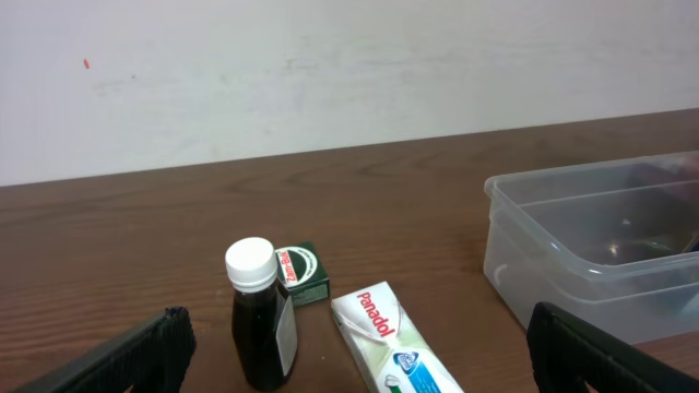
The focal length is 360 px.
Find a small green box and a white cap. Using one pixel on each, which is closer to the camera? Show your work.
Small green box: at (304, 278), depth: about 31.3 cm
White cap: at (251, 258), depth: about 20.7 cm
Comparison: 20.7 < 31.3
Closer to the camera: white cap
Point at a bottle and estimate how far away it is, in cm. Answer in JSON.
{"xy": [263, 325], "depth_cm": 21.9}
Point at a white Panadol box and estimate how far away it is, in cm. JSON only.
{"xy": [399, 365], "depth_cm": 23.3}
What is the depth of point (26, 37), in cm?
45.9
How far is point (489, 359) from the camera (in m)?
0.269
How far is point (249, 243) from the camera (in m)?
0.215
